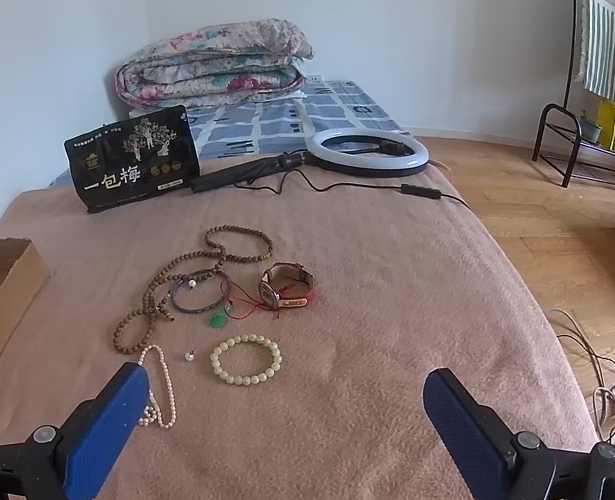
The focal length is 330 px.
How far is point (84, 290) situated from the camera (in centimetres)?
36.4

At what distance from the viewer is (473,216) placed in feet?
1.644

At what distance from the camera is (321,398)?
0.261 meters

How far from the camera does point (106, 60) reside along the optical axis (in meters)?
0.978

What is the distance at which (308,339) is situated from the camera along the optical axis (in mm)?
311

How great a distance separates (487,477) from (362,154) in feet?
2.150

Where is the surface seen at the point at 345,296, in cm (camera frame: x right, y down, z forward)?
(4.1, 4.9, 35.4)

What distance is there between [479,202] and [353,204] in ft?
3.041

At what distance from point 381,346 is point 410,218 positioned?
232 mm

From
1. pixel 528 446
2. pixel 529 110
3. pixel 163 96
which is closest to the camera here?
pixel 528 446

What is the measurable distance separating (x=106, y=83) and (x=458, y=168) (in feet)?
5.146

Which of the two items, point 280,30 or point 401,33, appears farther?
point 401,33

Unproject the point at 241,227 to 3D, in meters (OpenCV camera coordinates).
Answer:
(-0.091, -0.032, 0.457)

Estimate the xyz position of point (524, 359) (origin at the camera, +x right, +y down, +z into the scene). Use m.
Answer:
(0.225, 0.107, 0.274)

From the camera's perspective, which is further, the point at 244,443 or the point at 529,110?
the point at 529,110

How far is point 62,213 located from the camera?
1.762 feet

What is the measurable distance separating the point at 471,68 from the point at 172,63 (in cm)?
152.8

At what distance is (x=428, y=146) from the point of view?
1.651m

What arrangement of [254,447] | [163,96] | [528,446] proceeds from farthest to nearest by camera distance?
1. [163,96]
2. [254,447]
3. [528,446]

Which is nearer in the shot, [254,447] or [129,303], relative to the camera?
[254,447]

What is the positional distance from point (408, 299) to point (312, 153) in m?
0.378

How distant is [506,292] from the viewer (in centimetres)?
35.1

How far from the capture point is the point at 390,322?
1.062 ft
